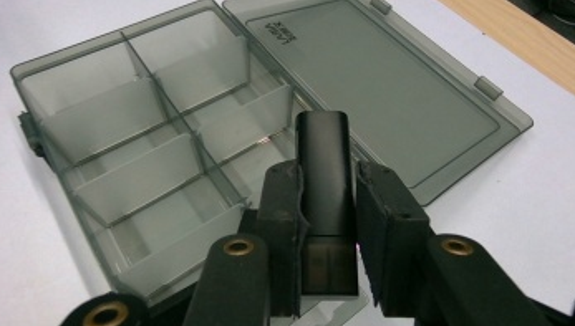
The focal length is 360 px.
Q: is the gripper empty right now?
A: no, it's holding something
Q: how far away is the small black rectangular block @ 327,189 from the spot @ 370,78
[inches]
A: 7.7 in
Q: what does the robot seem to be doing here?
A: It seems to be putting a small black object into, or taking it out of, a compartment box.
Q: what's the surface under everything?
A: a plain white surface
